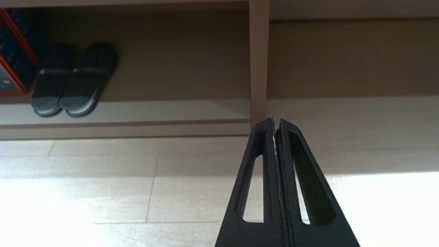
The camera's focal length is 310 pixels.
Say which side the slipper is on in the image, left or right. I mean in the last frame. left
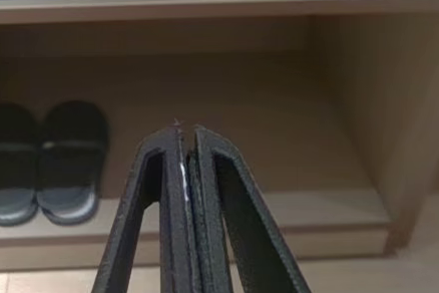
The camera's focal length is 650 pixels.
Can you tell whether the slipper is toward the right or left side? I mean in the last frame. left
